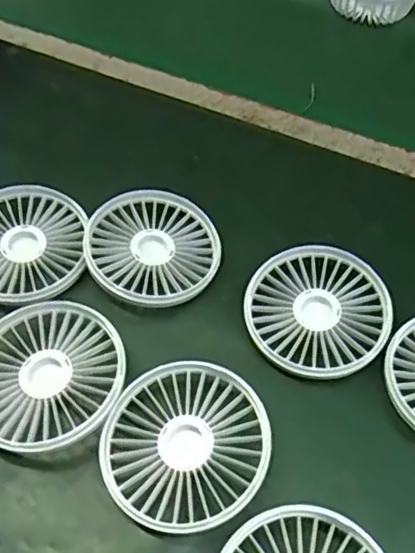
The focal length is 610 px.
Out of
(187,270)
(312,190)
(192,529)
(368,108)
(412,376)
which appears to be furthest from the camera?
(368,108)

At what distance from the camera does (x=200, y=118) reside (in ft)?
1.530

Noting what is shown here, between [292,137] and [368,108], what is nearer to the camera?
[292,137]

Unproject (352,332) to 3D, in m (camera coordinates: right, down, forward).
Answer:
(0.088, 0.034, 0.370)

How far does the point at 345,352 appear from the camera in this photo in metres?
0.361

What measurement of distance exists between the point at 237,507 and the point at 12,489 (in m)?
0.120

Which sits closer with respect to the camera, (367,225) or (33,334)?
(33,334)

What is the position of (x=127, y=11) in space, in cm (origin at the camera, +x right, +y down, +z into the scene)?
(-11.8, -39.4, 88.9)

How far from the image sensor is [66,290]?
394 mm

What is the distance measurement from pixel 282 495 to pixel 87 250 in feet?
0.617

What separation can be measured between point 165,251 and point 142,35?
24.70 inches

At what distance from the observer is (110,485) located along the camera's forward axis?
0.322m

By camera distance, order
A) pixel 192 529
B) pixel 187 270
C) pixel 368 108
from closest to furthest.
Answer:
pixel 192 529
pixel 187 270
pixel 368 108

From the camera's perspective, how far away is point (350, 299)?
38.1cm

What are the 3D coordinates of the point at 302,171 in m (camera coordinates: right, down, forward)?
(0.073, -0.080, 0.461)

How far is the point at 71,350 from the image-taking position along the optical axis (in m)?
0.358

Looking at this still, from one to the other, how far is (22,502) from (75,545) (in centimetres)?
3.7

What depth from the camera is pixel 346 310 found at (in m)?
0.377

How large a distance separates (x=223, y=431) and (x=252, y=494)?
0.037 metres

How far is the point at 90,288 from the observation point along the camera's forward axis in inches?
15.79

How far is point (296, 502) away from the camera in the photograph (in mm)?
309

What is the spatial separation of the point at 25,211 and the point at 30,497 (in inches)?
7.63

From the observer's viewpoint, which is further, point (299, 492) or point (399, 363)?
point (399, 363)
